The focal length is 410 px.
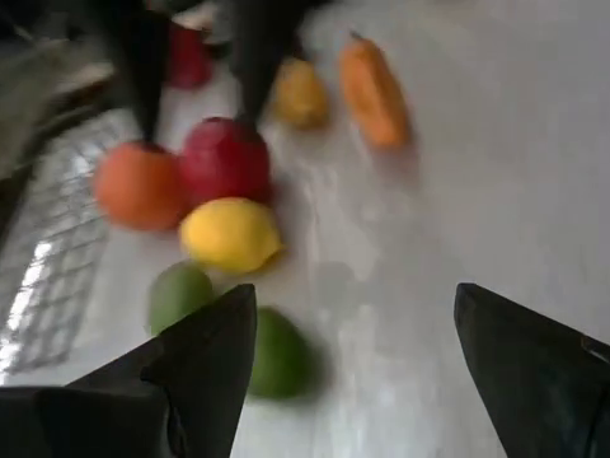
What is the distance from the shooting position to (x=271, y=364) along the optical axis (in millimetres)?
201

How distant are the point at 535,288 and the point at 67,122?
0.61 meters

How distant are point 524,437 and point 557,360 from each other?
20 millimetres

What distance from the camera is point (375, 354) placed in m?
0.22

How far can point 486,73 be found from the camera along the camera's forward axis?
0.30 meters

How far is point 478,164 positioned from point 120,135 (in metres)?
0.42

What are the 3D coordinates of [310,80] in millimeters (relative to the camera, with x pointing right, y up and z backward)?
(5, 118, -328)

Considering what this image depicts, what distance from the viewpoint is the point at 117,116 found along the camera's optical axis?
21.06 inches

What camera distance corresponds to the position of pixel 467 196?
9.90 inches

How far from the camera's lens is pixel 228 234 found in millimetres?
259

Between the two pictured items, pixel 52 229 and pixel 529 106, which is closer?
pixel 529 106

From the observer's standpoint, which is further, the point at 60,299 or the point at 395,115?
the point at 60,299

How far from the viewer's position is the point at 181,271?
0.872 ft

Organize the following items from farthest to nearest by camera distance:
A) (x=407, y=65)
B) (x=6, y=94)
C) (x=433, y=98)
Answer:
(x=6, y=94), (x=407, y=65), (x=433, y=98)

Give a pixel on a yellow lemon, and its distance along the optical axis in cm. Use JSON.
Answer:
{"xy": [230, 234], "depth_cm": 25.9}

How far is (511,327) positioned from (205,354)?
0.190 ft

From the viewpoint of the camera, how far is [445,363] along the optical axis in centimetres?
20.4

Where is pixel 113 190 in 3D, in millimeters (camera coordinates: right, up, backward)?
(-147, 30, -322)
